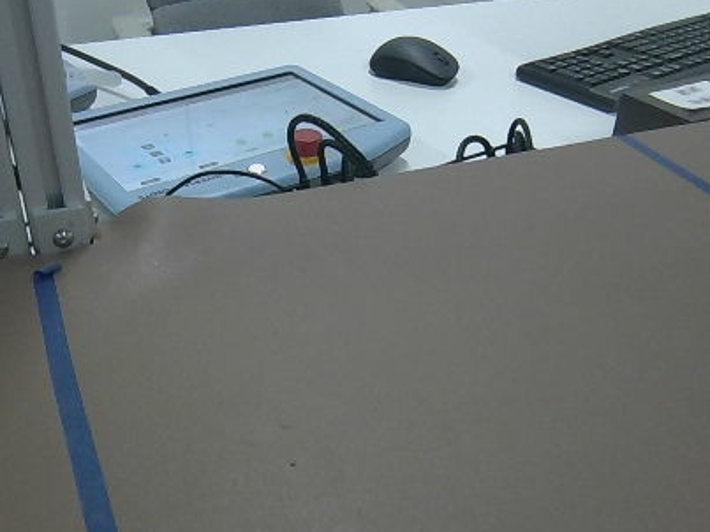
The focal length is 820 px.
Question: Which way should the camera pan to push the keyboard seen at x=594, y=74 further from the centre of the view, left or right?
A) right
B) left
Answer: B

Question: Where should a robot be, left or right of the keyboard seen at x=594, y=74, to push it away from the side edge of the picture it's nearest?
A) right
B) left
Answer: A

